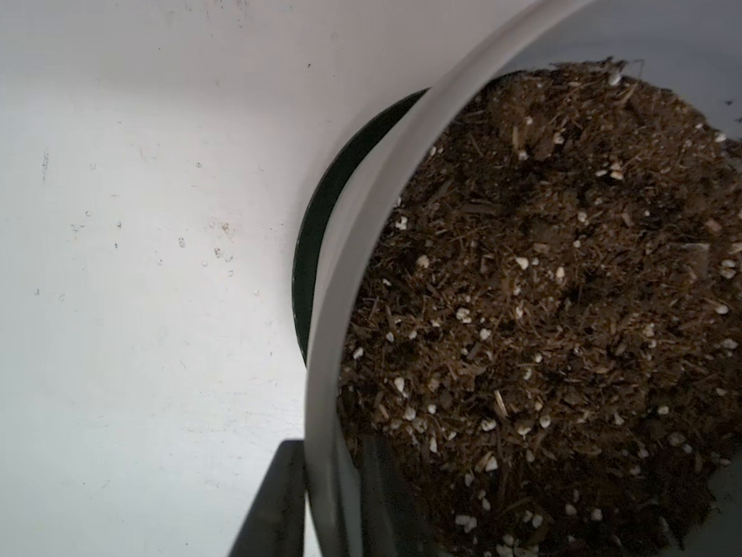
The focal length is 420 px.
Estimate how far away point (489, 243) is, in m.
0.13
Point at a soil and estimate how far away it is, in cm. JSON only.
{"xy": [561, 356], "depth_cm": 14.1}
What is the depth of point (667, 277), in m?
0.14
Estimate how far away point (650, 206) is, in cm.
13.6
